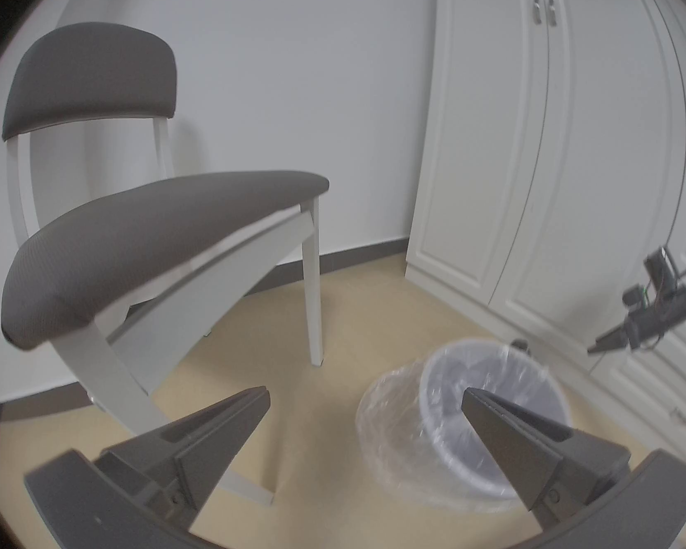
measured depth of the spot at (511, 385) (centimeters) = 25.1
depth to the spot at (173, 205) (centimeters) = 10.9
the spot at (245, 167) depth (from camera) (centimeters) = 60.0
